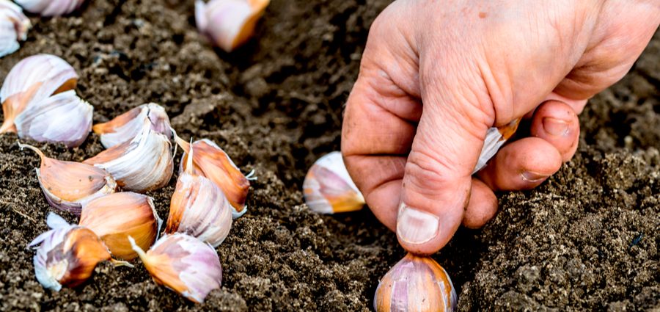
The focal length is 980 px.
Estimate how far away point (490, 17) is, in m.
0.345
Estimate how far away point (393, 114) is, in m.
0.395
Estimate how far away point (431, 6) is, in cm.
36.3
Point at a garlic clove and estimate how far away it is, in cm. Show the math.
Position in the image: (199, 208)
Opposite edges: (191, 146), (215, 246)
Size in pixels = √((215 - 191)² + (246 - 146)²) = 103 px
Physical size ≈ 3.6 cm
Distance from the camera = focal length × physical size / size in pixels = 980 × 3.6 / 103 = 34.3 cm
